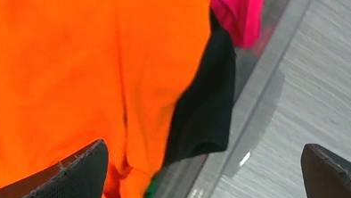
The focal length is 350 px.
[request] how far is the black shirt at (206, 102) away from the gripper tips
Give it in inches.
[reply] Approx. 5 inches.
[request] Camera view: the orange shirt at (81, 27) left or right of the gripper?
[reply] Left.
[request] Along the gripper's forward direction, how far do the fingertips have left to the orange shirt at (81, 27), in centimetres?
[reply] Approx. 9 centimetres.
